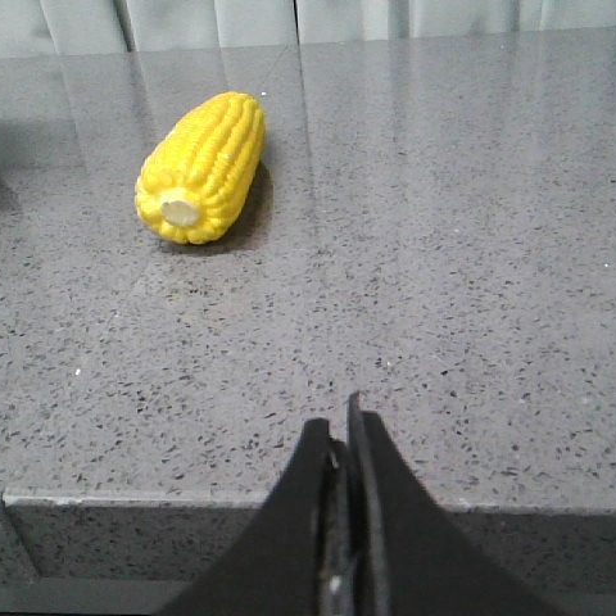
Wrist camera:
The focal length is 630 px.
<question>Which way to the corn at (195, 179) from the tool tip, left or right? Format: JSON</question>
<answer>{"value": "left"}</answer>
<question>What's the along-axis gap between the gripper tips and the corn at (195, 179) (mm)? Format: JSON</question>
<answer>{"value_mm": 194}</answer>
